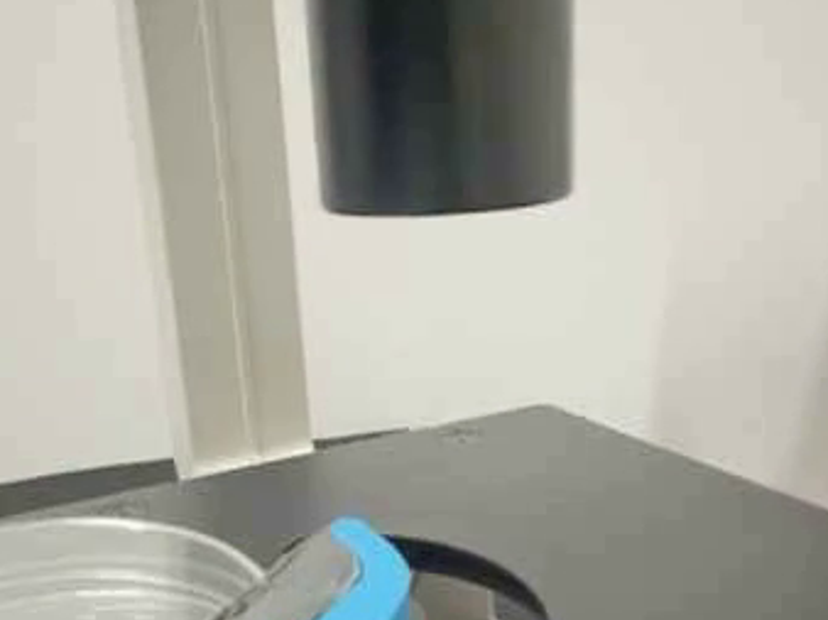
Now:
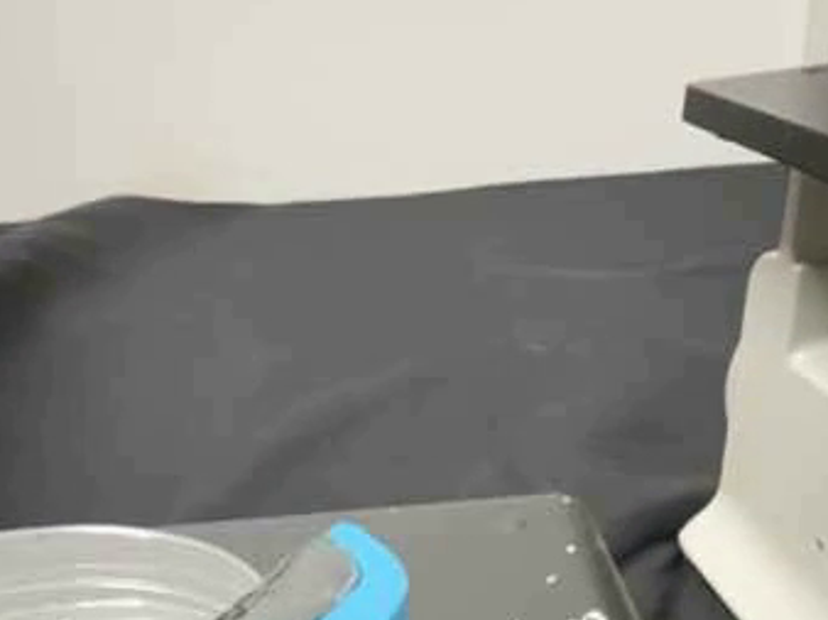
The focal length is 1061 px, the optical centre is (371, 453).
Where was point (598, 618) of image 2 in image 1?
out of view
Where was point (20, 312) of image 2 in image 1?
out of view
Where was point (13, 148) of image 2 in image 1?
out of view
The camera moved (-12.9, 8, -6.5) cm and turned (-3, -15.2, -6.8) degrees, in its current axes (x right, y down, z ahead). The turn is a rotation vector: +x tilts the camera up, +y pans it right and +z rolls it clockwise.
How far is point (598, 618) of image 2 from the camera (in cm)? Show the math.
Match in image 1: out of view, so can't triangulate
Depth by eye ≈ 20.8 cm
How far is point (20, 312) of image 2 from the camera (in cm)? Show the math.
Match in image 1: out of view, so can't triangulate
Depth by eye ≈ 70.5 cm
